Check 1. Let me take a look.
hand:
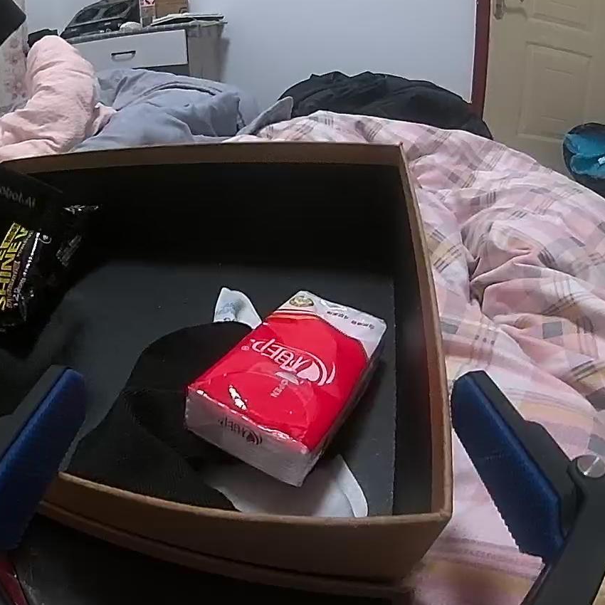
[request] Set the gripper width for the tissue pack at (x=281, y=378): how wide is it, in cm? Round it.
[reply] 6 centimeters.
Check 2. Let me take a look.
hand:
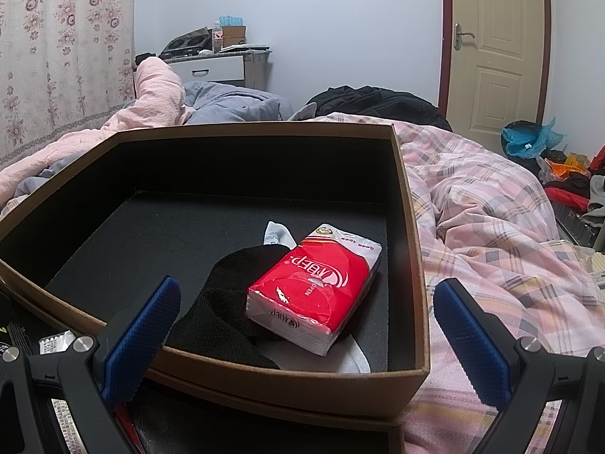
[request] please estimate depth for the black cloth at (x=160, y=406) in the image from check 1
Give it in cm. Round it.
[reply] 18 centimeters.
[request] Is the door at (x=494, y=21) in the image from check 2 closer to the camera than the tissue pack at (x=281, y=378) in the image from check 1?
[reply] No.
